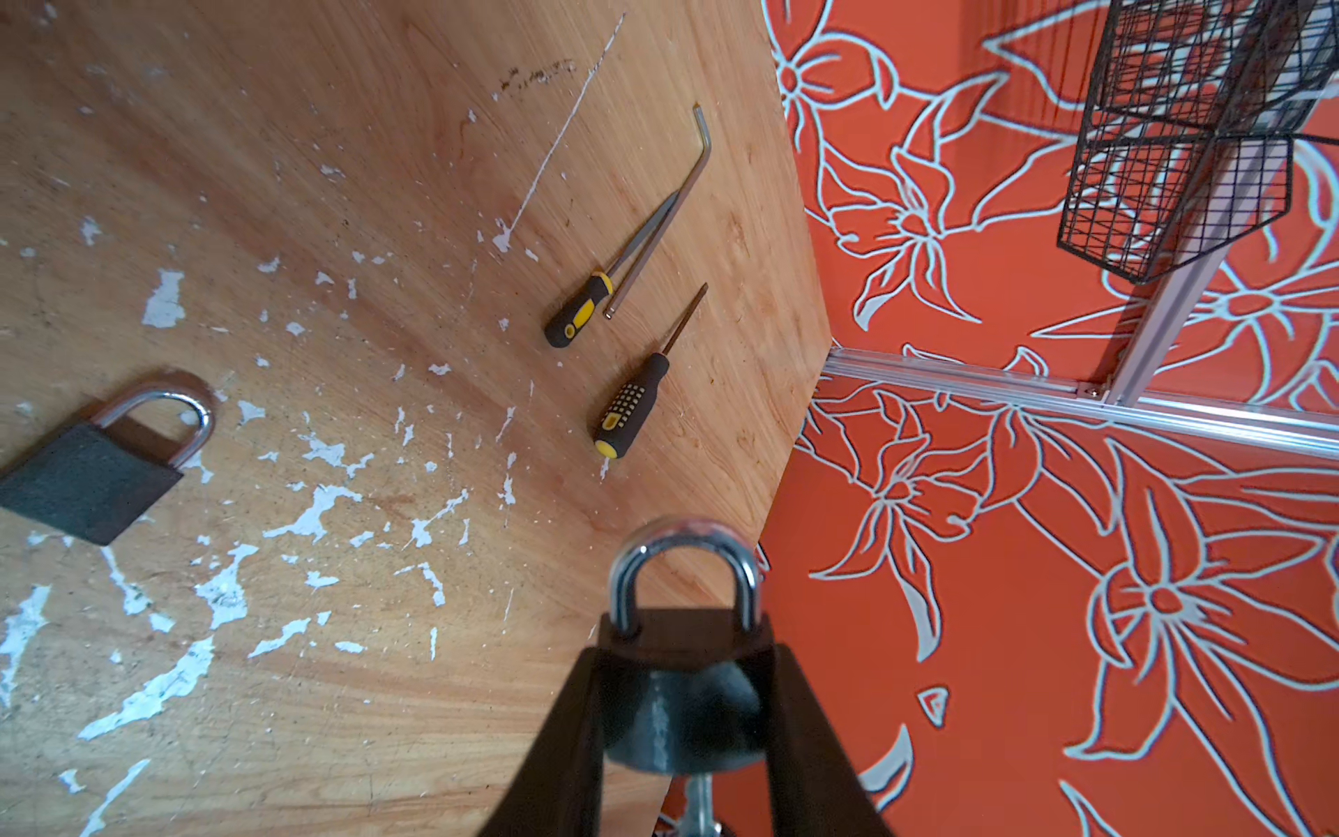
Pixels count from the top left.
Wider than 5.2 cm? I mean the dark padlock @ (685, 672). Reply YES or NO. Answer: NO
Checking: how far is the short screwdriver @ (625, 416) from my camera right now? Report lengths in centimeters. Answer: The depth is 34.8 cm.
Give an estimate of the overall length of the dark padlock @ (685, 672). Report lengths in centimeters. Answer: close to 4.6 cm
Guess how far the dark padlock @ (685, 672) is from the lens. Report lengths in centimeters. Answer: Close to 8.1 cm.
